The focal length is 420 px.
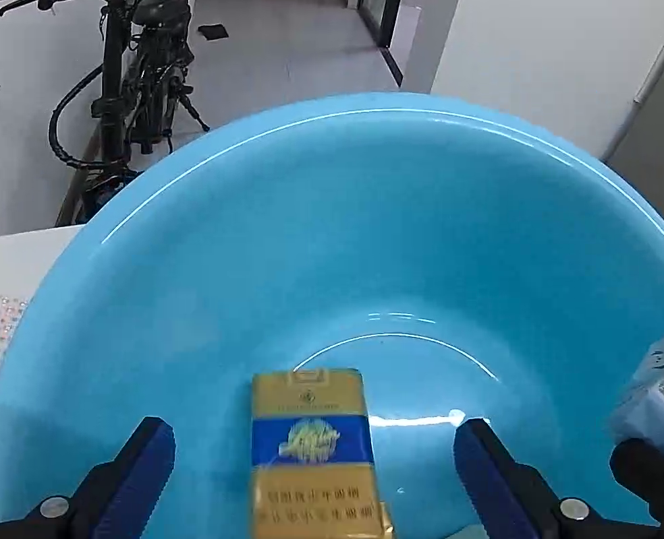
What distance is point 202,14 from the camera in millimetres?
2333

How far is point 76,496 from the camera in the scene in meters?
0.07

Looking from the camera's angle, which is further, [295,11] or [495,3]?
[295,11]

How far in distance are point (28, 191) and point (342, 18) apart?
2336mm

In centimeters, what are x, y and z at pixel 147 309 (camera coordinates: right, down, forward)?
(-6.0, 1.2, 12.5)

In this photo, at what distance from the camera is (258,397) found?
18.2cm

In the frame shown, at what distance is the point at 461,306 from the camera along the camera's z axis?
0.728 feet

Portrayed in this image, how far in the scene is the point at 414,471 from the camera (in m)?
0.20

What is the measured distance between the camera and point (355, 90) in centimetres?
186.5

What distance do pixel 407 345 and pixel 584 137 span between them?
1.82 metres

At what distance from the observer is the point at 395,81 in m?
1.97

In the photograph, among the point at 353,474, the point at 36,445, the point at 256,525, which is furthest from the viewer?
the point at 353,474

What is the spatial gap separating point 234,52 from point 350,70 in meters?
0.64

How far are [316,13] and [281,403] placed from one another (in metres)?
2.94

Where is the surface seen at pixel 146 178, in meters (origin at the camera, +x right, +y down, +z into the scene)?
(-0.058, -0.030, 0.121)

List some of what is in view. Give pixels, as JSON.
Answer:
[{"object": "black bicycle", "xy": [132, 57]}]

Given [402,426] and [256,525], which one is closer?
[256,525]

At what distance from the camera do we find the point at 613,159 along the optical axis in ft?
5.10
